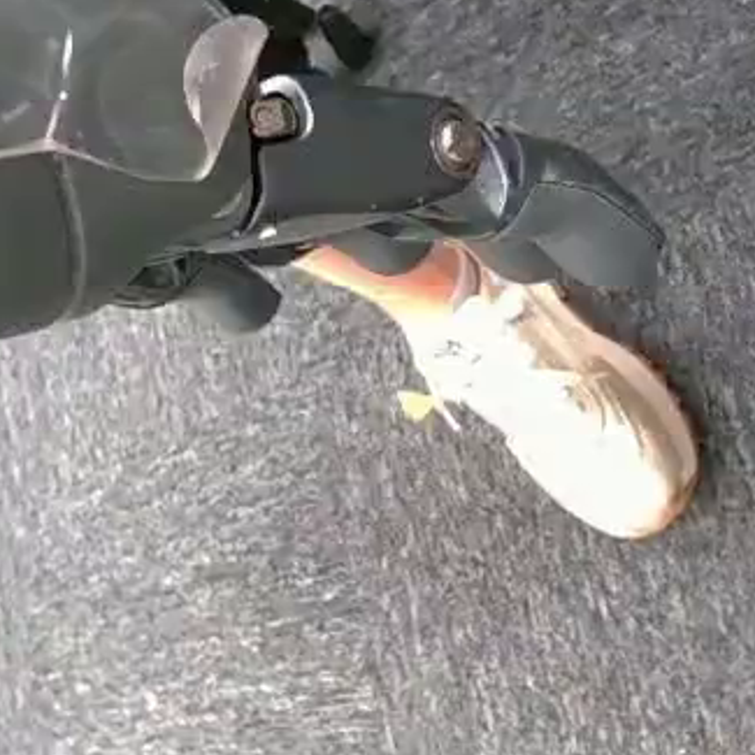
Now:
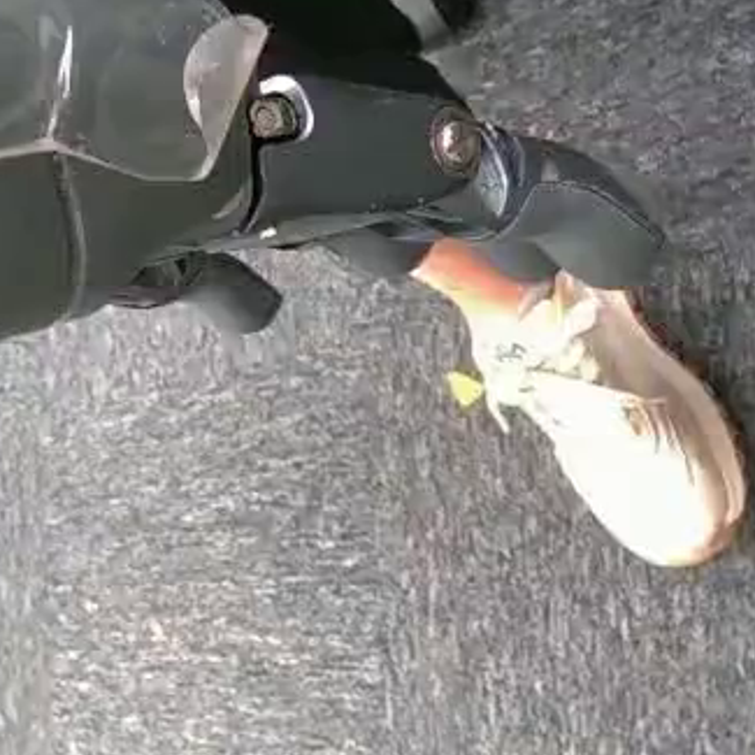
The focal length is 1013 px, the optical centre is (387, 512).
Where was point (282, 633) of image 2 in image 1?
[273, 678]
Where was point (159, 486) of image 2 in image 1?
[135, 555]
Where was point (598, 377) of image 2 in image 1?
[535, 360]
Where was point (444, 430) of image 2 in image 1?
[402, 448]
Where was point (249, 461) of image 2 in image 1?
[219, 514]
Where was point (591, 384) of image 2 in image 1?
[530, 367]
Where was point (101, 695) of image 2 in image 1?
out of view
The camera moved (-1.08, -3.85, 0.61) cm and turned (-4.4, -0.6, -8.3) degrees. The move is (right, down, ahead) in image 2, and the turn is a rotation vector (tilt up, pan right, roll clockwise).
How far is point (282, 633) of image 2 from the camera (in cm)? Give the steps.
Match in image 1: (273, 678)
Lens distortion: small
Without the rotation = (273, 678) rotated by (4.4, 0.6, 8.3) degrees = (268, 582)
Parallax in y = 582 − 633 = -51 px
Pixels from centre = 582 − 512 = 70 px
Depth = (focal length × move down − pixels from centre × move ahead) / parallax = (1013 × (-3.85) − 70 × 0.61) / (-51) = (-3900.05 − 42.7) / (-51) = -3942.75 / (-51) = 77.3 cm
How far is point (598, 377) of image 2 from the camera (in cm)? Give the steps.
Match in image 1: (535, 360)
Lens distortion: small
Without the rotation = (535, 360) rotated by (4.4, 0.6, 8.3) degrees = (574, 304)
Parallax in y = 304 − 377 = -73 px
Pixels from centre = 304 − 512 = -208 px
Depth = (focal length × move down − pixels from centre × move ahead) / parallax = (1013 × (-3.85) − (-208) × 0.61) / (-73) = (-3900.05 − (-126.88)) / (-73) = -3773.17 / (-73) = 51.7 cm
